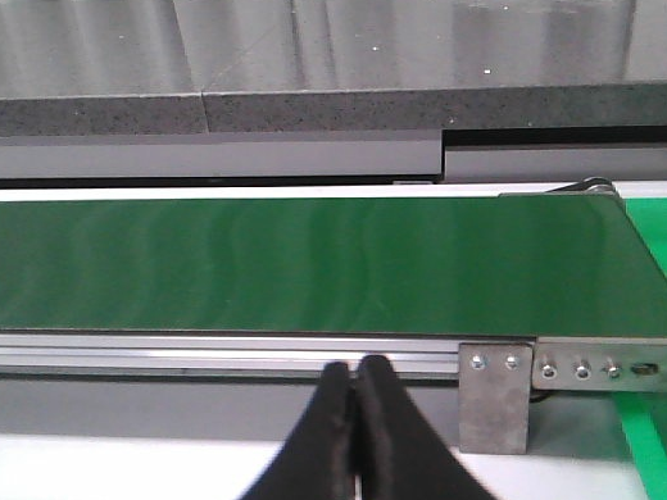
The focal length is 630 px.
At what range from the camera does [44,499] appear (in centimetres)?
32.3

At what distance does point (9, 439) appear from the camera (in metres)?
0.36

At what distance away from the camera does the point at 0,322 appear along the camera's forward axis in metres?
0.33

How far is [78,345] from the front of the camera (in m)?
0.32

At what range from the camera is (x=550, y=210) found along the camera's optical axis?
1.305 feet

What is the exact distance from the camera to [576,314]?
304 millimetres

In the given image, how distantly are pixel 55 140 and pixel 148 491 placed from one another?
16.91 inches

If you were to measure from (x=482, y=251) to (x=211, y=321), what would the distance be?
156mm

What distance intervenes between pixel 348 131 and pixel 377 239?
23.4cm

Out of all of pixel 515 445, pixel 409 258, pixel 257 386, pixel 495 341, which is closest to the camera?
pixel 495 341

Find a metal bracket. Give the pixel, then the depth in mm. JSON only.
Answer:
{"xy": [495, 396], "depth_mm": 306}

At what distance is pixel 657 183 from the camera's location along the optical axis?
576 mm

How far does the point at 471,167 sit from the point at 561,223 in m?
0.23

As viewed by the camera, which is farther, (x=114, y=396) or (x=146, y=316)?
(x=114, y=396)

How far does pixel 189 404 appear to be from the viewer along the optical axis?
375mm

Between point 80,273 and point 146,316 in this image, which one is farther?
point 80,273

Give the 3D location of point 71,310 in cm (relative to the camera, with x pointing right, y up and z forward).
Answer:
(-13.7, -3.2, 33.6)

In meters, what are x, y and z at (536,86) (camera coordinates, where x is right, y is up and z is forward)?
(0.179, 0.144, 0.549)
